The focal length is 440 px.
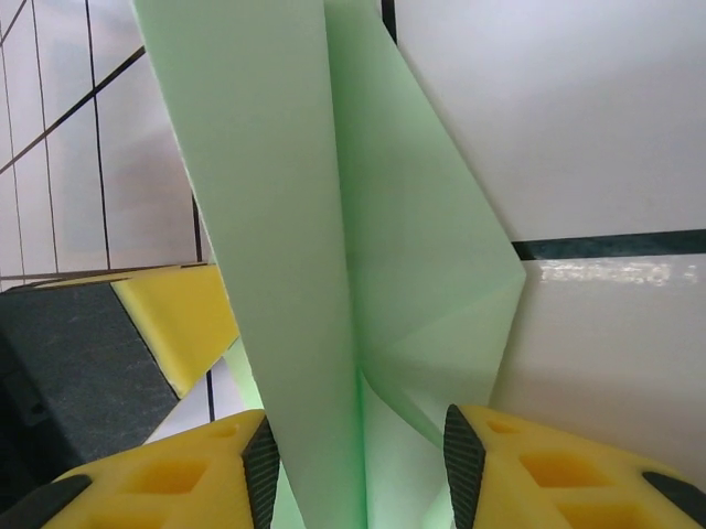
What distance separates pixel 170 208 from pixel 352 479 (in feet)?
0.443

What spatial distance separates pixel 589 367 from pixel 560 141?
0.143 ft

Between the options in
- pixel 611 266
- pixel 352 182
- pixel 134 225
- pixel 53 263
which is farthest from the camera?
pixel 53 263

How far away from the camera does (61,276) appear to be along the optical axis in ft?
0.989

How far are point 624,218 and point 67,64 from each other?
1.022 ft

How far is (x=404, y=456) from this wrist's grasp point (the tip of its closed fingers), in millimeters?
27

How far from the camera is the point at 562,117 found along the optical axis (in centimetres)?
8.2

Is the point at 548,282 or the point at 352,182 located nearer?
the point at 548,282

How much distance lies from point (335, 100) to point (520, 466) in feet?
0.301

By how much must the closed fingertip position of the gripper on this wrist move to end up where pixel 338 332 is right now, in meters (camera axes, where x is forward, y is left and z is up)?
(0.011, 0.006, 0.019)

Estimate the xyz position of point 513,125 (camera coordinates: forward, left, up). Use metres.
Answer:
(0.089, -0.033, 0.029)

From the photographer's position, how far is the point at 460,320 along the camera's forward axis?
0.098m

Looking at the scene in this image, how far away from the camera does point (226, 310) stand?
12.5 cm

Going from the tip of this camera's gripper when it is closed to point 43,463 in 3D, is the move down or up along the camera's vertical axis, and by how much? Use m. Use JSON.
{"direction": "down", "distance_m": 0.019}

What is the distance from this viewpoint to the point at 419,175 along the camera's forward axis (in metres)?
0.102

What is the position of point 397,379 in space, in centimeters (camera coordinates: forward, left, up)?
(11.1, -1.1, -2.8)

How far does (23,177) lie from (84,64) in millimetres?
166

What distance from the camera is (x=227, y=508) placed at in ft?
0.212

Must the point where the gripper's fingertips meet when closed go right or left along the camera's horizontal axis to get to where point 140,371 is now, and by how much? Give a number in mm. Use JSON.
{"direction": "left", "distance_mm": 57}

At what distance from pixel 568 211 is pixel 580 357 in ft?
0.093

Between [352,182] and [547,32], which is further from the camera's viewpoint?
[352,182]

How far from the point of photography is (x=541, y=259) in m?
0.087

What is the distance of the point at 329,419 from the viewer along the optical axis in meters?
0.104

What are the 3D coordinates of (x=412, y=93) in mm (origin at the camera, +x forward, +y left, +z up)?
(102, -14, 42)

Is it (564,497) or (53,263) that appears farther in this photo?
(53,263)

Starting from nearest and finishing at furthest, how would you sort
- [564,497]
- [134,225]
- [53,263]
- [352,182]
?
[564,497] → [352,182] → [134,225] → [53,263]

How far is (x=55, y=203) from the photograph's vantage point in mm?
299
